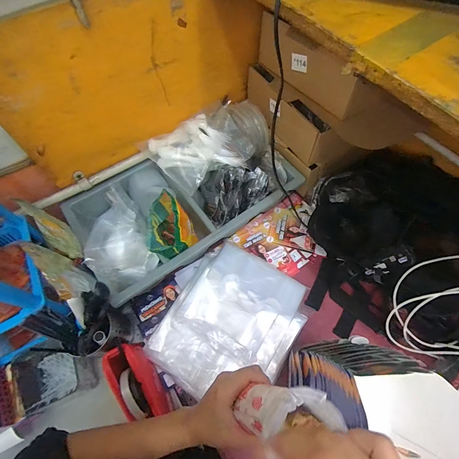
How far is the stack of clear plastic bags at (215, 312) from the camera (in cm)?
56.4
